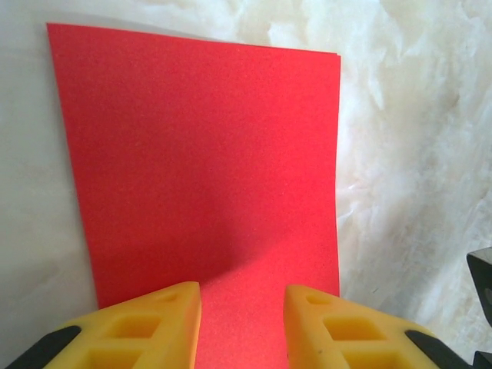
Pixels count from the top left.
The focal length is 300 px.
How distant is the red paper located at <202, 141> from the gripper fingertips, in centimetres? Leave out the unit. 4.9
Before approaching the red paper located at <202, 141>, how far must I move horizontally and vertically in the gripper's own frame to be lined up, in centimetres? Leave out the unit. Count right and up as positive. -1.2, 4.5
